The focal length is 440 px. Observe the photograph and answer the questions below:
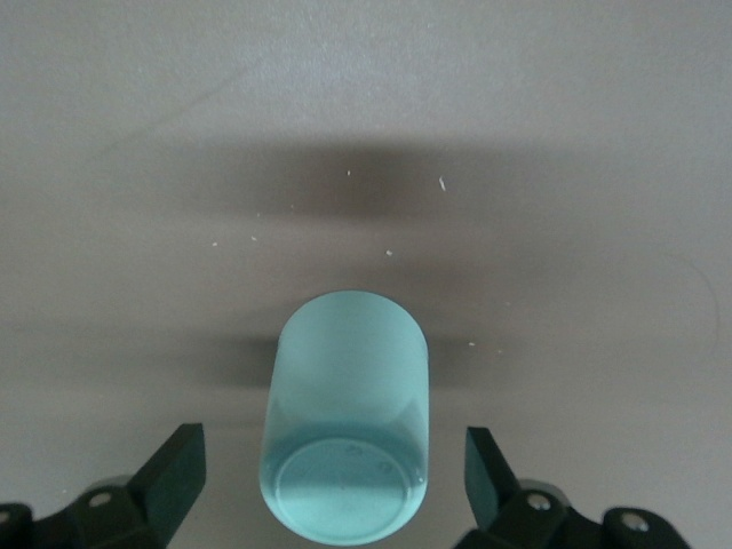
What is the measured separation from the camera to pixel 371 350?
0.577 feet

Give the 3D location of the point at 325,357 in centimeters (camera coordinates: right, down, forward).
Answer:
(-1.7, 3.1, 17.0)

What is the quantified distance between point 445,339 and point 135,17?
189mm

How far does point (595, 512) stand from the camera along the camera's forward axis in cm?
25.5

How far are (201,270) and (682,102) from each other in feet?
0.71

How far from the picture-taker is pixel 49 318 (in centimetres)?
21.4

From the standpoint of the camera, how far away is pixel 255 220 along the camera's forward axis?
0.20m

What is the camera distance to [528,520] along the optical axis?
0.10 m

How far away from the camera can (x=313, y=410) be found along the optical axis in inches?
5.64

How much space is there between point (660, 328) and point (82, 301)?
0.28 m

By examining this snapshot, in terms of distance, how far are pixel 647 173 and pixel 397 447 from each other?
0.513 ft

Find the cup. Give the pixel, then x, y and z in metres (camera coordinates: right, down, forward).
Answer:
(349, 424), at (-0.006, 0.046, 0.137)

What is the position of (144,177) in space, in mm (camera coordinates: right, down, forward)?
(-97, -43, 190)

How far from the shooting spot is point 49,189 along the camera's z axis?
192mm

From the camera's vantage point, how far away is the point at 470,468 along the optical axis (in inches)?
5.56

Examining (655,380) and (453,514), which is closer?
(655,380)

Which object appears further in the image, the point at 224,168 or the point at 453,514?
the point at 453,514

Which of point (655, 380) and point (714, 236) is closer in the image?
point (714, 236)
